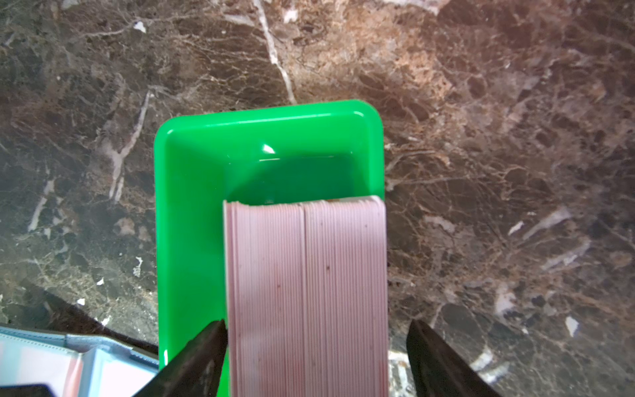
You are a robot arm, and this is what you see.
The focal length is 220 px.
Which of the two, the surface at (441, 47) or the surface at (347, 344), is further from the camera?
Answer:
the surface at (441, 47)
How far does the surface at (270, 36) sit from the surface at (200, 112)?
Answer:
about 6.0 cm
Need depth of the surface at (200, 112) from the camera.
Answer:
about 13.9 cm
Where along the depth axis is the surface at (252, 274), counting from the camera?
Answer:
about 8.1 cm
